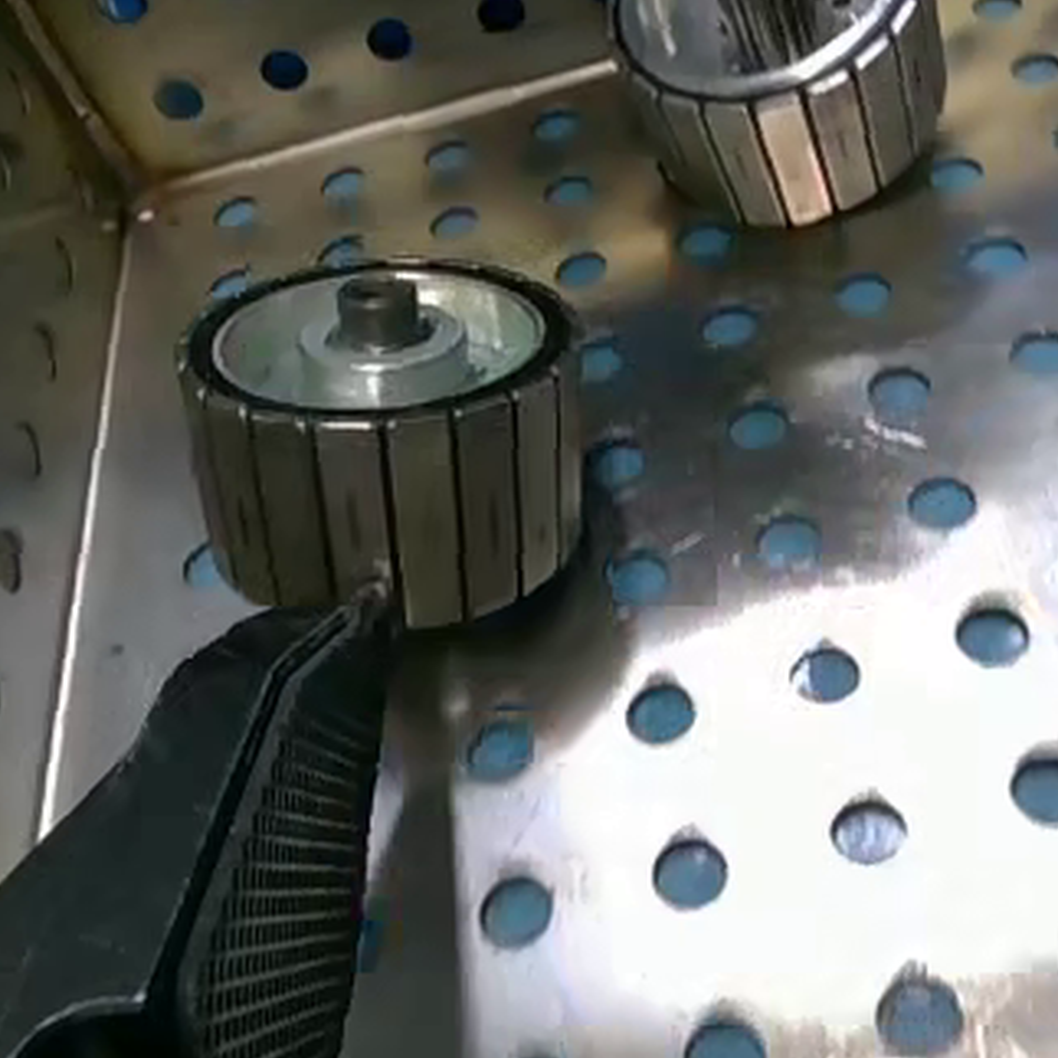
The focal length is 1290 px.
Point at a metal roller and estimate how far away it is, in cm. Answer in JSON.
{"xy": [777, 18], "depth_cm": 13.8}
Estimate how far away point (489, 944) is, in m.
0.108
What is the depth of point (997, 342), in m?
0.135
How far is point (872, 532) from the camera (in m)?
0.125
